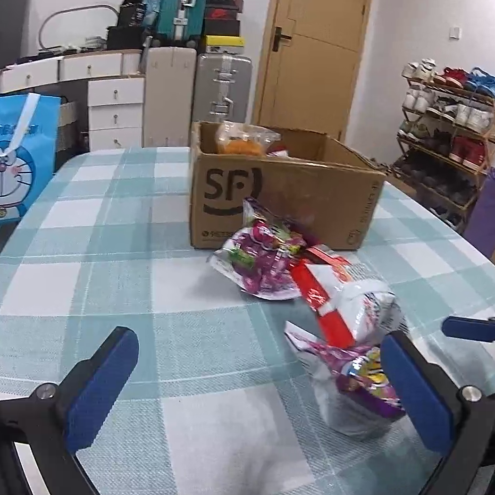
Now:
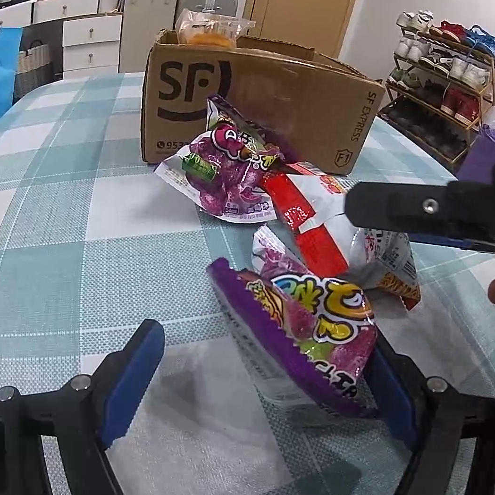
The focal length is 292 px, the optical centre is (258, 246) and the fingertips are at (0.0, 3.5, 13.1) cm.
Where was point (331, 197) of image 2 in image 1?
[341, 286]
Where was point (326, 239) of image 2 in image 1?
[338, 320]
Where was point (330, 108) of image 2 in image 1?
[341, 199]
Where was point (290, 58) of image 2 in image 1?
[309, 161]
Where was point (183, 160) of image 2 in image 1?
[229, 253]
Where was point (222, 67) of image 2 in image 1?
[255, 173]
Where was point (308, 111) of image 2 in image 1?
[324, 203]
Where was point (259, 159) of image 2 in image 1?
[286, 249]
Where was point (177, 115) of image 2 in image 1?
[219, 211]
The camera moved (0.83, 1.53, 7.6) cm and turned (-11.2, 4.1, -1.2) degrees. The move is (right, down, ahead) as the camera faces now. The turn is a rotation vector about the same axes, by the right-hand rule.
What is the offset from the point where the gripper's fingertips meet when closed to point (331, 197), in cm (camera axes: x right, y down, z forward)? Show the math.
Same point in image 1: (341, 286)
Lens distortion: too large to triangulate
Estimated depth: about 17.8 cm
Right of the camera: about 4.6 cm
Down from the camera: about -3.1 cm
From the fingertips = (right, down, depth) - fingertips = (4.6, -3.1, 17.8) - (0.0, 3.5, 13.1) = (4.6, -6.6, 4.7) cm
Between the fingers? no
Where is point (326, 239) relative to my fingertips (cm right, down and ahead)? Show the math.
Same point in image 1: (338, 320)
Lens distortion: too large to triangulate
Estimated depth: about 16.5 cm
Right of the camera = (x - centre x) * depth / focal length = (326 - 258) * 16.5 / 292 = 3.8 cm
Down from the camera = (y - centre y) * depth / focal length = (239 - 246) * 16.5 / 292 = -0.4 cm
From the fingertips = (right, down, depth) - fingertips = (3.8, -0.4, 16.5) - (0.0, 3.5, 13.1) = (3.8, -3.9, 3.4) cm
Between the fingers? no
